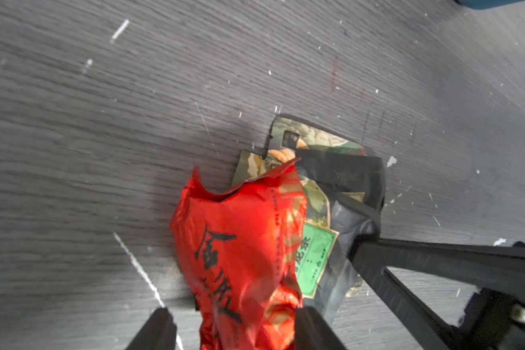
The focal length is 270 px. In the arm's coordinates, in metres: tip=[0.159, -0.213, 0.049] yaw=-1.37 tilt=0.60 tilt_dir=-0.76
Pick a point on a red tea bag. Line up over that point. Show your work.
Red tea bag: pixel (234, 257)
Where the gripper would land: (227, 325)
Offset right in the picture ≈ 0.003 m
Offset up in the picture ≈ 0.023 m
Picture right, in the arm's axes = (cos(yaw), sin(yaw)) = (cos(-1.37), sin(-1.37)) = (0.199, -0.980)
Picture up, in the arm's axes = (-sin(yaw), cos(yaw)) = (0.980, 0.199)
Move = offset right * picture right + offset up * picture up = 0.003 * (0.199, -0.980) + 0.023 * (0.980, 0.199) = (0.023, 0.002) m
New position = tip + move = (0.159, -0.213) + (0.023, 0.002) = (0.182, -0.211) m
Length of the move = sqrt(0.023^2 + 0.002^2) = 0.023 m
Lined up to begin with (within 0.02 m)? 0.023 >= 0.02, so no
